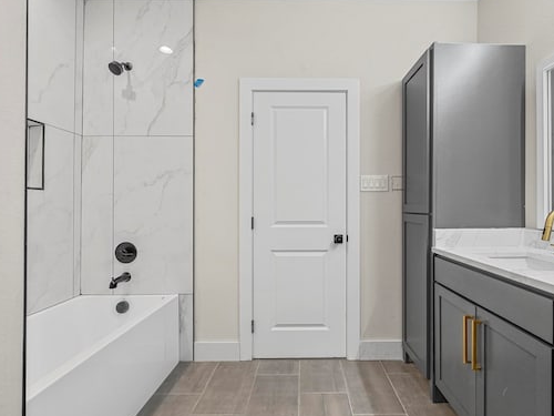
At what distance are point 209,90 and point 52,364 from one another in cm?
204

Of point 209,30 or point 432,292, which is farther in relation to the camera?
point 209,30

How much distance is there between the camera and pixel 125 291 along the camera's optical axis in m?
2.95

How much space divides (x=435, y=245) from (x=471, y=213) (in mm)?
281

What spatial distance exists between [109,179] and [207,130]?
80cm

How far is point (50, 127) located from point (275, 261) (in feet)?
5.63

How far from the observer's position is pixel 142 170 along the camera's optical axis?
2.94 m

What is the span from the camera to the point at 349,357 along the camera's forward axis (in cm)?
285

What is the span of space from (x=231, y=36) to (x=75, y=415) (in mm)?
2506

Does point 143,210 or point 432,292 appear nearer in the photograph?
point 432,292

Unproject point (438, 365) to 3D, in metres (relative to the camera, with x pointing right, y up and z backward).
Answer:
(0.89, -0.87, -2.11)

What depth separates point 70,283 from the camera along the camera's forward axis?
2.84 metres

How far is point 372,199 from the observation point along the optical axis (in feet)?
9.41

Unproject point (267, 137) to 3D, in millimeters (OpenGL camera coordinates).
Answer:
(-65, 519, -2884)

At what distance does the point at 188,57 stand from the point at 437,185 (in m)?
1.97

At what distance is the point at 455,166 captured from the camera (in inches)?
86.6

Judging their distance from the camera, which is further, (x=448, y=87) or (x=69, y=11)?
(x=69, y=11)

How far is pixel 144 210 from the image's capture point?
294 centimetres

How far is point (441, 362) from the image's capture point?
2068 mm

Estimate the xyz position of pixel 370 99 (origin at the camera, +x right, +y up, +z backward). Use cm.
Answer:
(69, 80, -286)

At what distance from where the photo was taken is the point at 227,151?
2.92m
